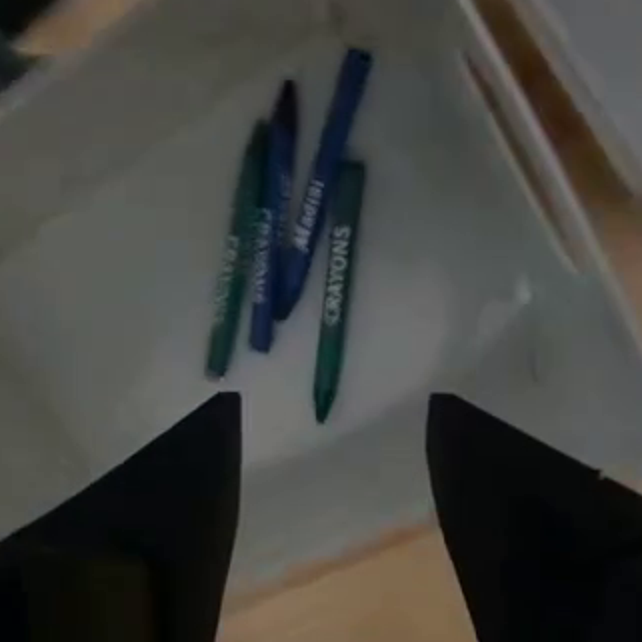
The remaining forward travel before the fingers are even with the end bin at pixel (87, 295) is 4.7 in.
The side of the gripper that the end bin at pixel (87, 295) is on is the left.
